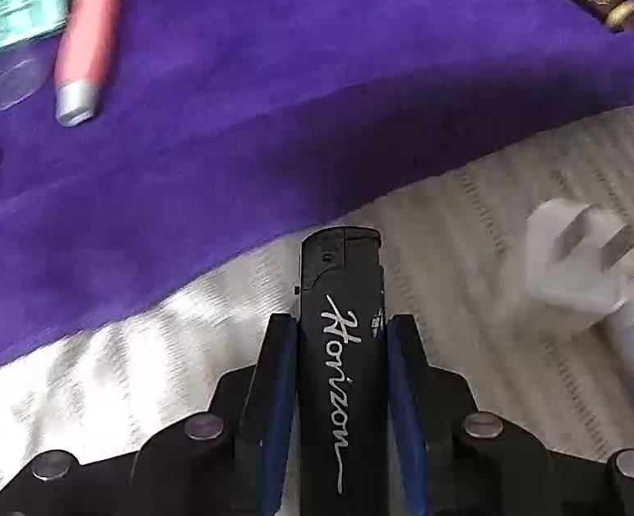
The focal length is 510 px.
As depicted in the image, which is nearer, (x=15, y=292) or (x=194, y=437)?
(x=194, y=437)

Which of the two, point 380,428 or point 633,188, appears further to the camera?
point 633,188

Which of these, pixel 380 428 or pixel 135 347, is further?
pixel 135 347

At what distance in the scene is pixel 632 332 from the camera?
4.54 inches

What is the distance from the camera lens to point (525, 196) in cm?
14.6

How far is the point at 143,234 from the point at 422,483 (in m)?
0.083

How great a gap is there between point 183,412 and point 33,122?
116 millimetres

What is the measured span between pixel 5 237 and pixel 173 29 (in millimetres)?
109

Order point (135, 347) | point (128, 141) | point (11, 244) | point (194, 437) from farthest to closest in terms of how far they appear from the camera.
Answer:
1. point (128, 141)
2. point (135, 347)
3. point (11, 244)
4. point (194, 437)

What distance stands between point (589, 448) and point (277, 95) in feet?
0.470

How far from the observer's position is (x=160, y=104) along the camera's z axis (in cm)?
15.8

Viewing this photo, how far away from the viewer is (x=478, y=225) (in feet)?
0.468

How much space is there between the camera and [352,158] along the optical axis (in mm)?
122

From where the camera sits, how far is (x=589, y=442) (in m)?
0.116

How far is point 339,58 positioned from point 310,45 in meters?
0.012

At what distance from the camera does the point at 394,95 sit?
0.115 meters

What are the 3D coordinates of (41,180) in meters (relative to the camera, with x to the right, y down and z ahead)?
(-0.091, -0.023, 0.147)

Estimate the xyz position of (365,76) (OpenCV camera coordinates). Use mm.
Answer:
(16, -61, 161)

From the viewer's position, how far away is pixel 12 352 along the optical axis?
0.126 m

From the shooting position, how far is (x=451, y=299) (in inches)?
5.29

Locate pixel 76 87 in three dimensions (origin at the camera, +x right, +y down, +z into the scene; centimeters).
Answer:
(-8.3, -5.5, 15.0)

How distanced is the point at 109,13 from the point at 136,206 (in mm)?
108

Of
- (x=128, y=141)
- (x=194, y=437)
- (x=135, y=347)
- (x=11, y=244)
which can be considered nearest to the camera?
(x=194, y=437)
